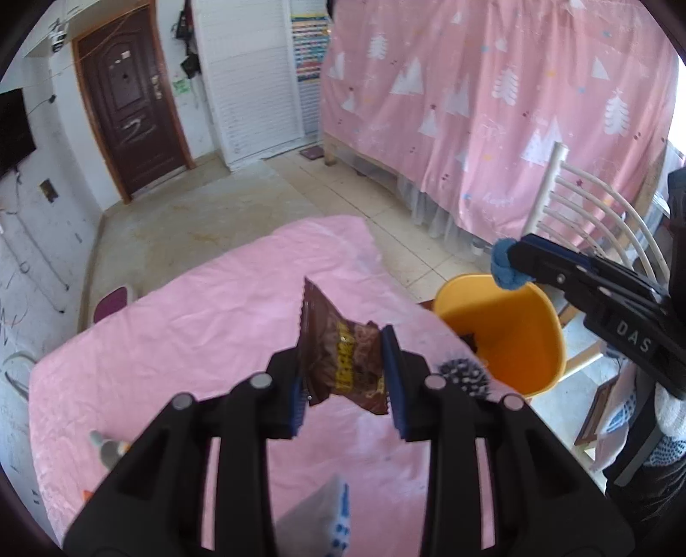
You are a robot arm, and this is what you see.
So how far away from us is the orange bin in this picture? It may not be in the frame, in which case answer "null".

17.8 in

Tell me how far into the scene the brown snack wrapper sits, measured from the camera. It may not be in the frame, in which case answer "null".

4.0 in

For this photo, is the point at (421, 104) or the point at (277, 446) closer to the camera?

The point at (277, 446)

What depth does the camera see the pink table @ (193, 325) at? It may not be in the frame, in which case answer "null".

9.0 in

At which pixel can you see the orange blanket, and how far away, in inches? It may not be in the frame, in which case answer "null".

null

